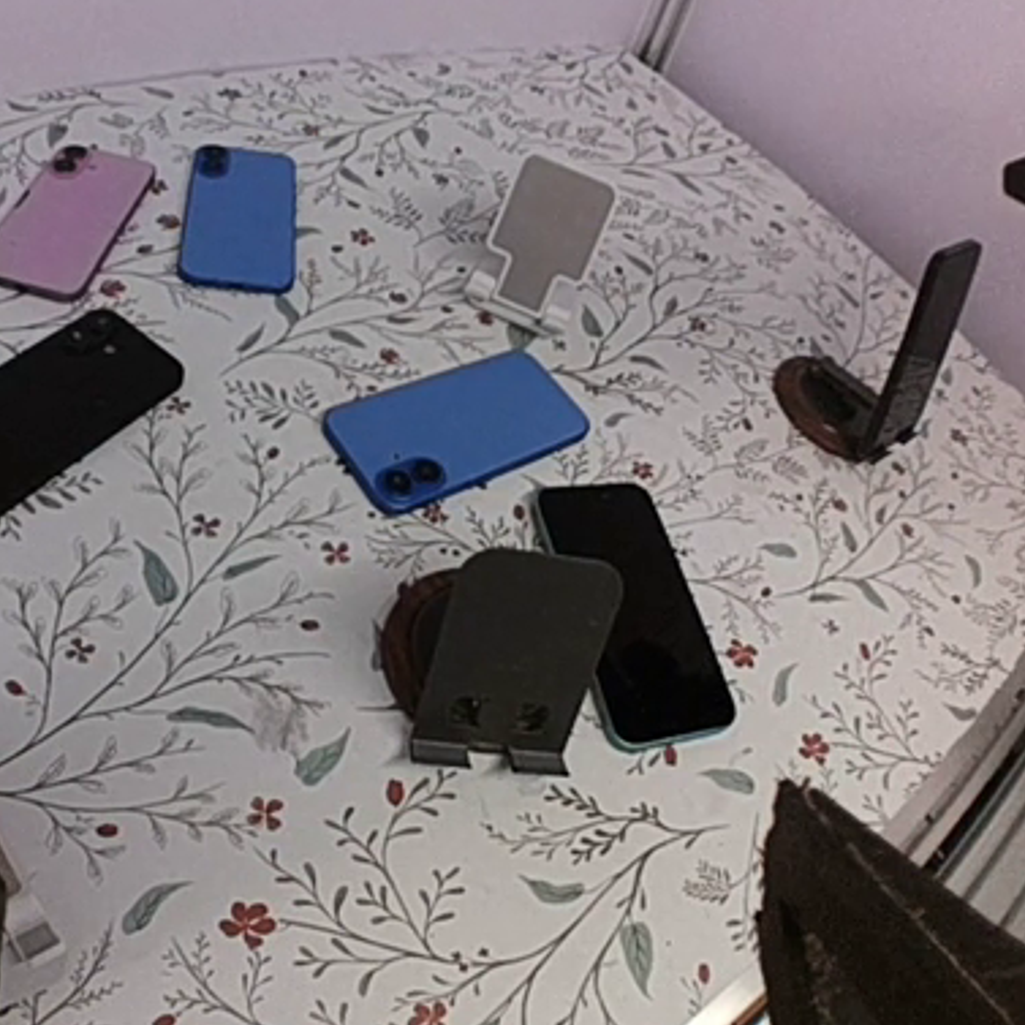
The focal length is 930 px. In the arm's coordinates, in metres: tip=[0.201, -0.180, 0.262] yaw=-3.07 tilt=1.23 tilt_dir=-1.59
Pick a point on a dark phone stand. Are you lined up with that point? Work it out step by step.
Dark phone stand: at (496, 643)
Spot straight below the gripper: (203, 1021)
Offset right in the image ≈ 0.097 m
Offset up in the image ≈ 0.145 m
Image right, in the arm's axes = (cos(yaw), sin(yaw)) = (cos(-3.07), sin(-3.07)) = (-0.997, -0.072)
Image up, in the arm's axes = (-sin(yaw), cos(yaw)) = (0.072, -0.997)
Move = offset right * image right + offset up * image up = 0.097 * (-0.997, -0.072) + 0.145 * (0.072, -0.997) = (-0.086, -0.152) m
New position = tip + move = (0.201, -0.180) + (-0.086, -0.152) = (0.115, -0.332) m
Length of the move = sqrt((-0.086)^2 + (-0.152)^2) = 0.175 m
Lined up (within 0.02 m)? 0.175 >= 0.02, so no
